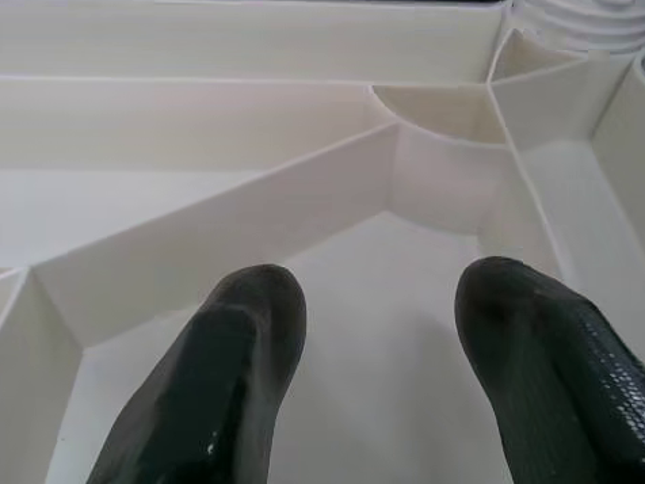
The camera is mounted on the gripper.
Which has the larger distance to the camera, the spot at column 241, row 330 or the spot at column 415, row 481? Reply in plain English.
Looks like the spot at column 415, row 481.
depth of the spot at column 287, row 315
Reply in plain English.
Around 3.6 inches.
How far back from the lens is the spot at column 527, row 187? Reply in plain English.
Roughly 5.7 inches from the viewpoint.
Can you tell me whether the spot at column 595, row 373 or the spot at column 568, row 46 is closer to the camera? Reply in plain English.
The spot at column 595, row 373 sits closer.
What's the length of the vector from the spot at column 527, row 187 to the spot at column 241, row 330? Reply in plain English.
About 4.0 inches.
